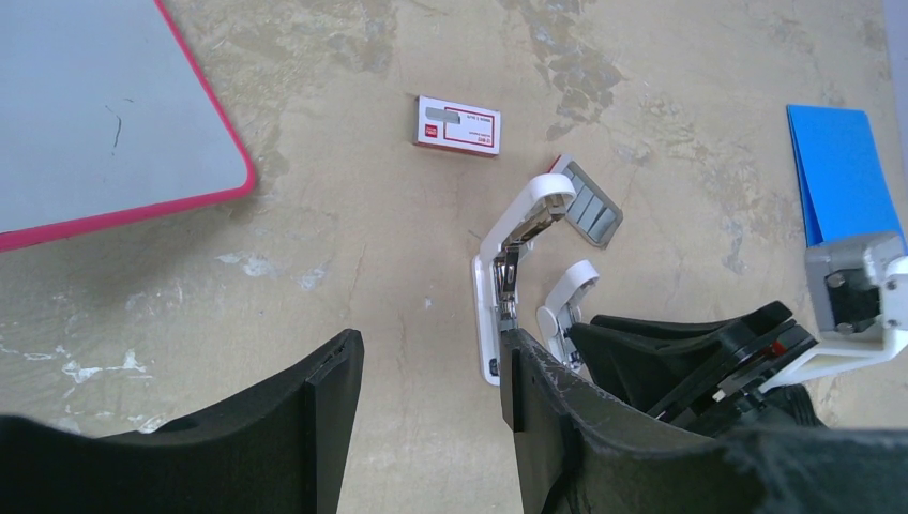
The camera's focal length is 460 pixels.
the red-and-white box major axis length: 7 cm
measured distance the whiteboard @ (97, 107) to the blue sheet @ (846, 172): 73 cm
